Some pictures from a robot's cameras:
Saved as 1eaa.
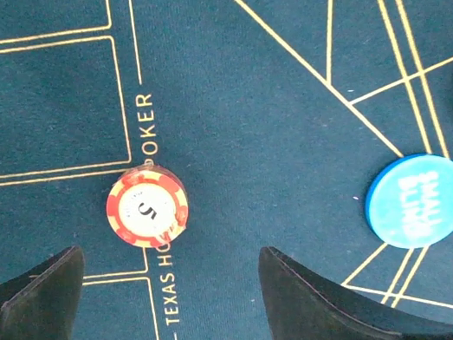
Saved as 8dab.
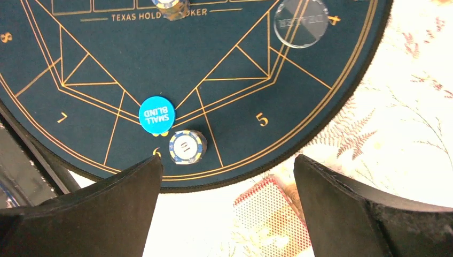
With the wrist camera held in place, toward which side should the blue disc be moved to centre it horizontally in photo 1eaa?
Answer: left
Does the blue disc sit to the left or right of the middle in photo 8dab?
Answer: left
